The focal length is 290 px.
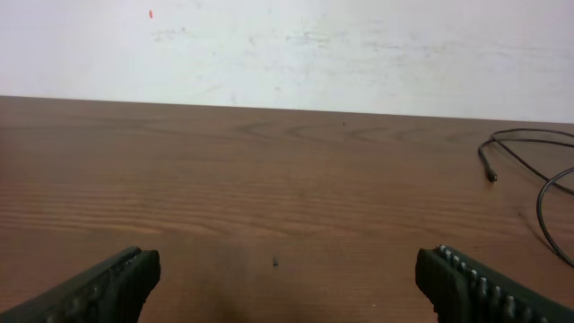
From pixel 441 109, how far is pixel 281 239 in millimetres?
512

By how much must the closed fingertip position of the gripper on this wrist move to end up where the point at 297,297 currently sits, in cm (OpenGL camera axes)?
(0.8, -8.7, -16.5)

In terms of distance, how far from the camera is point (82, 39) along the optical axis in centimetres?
52.2

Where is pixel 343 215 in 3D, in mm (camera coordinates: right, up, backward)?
(65, -65, -354)

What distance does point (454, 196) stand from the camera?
1.327 ft

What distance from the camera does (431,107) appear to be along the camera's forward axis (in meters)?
0.63

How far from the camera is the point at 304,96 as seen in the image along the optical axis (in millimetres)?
602

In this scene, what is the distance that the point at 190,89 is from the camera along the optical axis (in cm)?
58.0

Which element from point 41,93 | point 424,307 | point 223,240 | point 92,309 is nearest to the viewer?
point 92,309

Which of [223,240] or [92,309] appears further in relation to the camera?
[223,240]

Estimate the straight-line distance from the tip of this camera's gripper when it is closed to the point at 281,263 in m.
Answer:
0.20

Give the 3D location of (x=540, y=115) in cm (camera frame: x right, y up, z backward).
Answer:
(58.0, 10.8, -66.5)

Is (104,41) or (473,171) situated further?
(104,41)

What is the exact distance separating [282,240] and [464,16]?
0.54 meters

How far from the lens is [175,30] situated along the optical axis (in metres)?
0.52

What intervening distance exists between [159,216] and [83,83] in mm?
405

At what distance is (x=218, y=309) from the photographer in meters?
0.24

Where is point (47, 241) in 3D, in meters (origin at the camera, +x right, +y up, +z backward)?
(-0.243, -0.080, -0.289)

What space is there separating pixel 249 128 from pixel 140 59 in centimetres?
24.9

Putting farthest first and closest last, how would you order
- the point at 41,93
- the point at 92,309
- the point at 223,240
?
the point at 41,93 → the point at 223,240 → the point at 92,309

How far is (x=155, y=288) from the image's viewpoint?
0.26 meters

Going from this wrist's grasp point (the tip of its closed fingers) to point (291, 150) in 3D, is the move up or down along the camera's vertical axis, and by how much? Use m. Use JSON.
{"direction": "up", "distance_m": 0.053}

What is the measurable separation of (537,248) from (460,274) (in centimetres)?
35.6

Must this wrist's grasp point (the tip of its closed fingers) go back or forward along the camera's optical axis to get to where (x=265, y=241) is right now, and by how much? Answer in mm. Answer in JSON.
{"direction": "forward", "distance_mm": 216}

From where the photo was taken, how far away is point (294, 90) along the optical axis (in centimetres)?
59.4

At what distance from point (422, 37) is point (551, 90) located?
0.34 meters

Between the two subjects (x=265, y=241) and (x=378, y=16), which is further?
(x=378, y=16)
